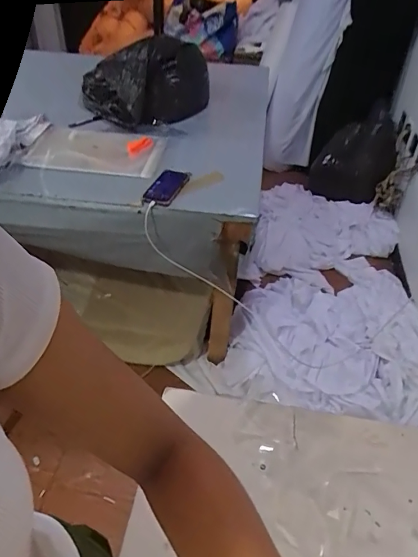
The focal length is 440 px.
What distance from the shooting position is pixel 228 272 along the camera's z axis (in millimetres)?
1257

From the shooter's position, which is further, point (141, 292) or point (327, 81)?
point (327, 81)

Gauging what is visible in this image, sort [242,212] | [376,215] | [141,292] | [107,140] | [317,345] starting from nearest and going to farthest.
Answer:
[242,212]
[107,140]
[317,345]
[141,292]
[376,215]

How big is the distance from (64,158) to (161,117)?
1.195 ft

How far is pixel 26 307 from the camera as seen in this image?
0.807 ft

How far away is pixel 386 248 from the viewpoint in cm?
218.2

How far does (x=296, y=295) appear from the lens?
164.8 cm

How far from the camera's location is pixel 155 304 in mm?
1729

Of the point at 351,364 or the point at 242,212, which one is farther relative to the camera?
the point at 351,364

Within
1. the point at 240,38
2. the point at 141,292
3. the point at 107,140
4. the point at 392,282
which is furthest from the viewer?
the point at 240,38

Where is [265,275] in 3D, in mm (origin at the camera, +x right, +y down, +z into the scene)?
(260, -12, 2017)

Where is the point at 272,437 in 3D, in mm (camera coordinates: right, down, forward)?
(76, 192, 529)

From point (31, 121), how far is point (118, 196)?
0.595 meters

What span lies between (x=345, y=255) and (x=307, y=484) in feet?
6.045

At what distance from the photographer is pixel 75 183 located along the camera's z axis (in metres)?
1.218

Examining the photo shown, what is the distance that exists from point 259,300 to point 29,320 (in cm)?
148.2

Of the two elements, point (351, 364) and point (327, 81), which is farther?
point (327, 81)

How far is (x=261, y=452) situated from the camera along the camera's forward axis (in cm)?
52.1

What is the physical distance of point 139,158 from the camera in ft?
4.355

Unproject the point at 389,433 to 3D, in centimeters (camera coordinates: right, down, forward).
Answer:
(22.3, 19.2, 54.2)

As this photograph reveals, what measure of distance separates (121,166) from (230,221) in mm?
405

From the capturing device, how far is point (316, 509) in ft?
1.580

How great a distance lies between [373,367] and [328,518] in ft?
3.761
